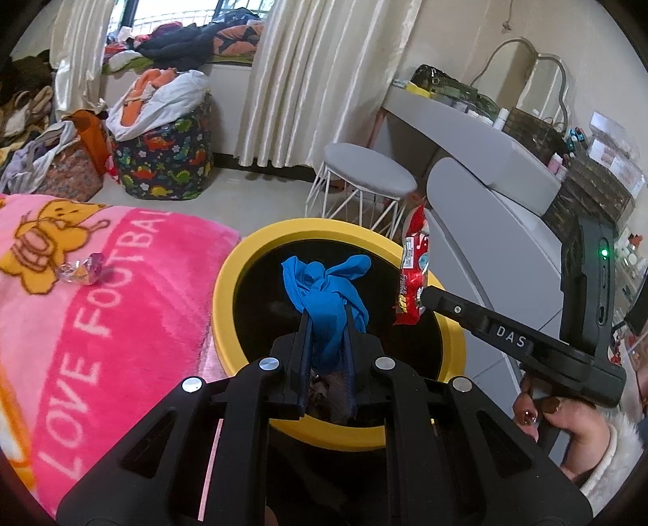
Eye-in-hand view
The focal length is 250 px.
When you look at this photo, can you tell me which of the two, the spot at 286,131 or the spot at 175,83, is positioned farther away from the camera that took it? The spot at 286,131.
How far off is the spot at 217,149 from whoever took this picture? Approximately 1246 mm.
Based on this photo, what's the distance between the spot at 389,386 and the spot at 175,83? Approximately 1153 mm.
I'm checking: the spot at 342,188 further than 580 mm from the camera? Yes.
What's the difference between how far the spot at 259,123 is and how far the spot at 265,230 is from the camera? Approximately 784 mm.
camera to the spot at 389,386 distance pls Approximately 69 mm.
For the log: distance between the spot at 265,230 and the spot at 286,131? Approximately 1057 mm.
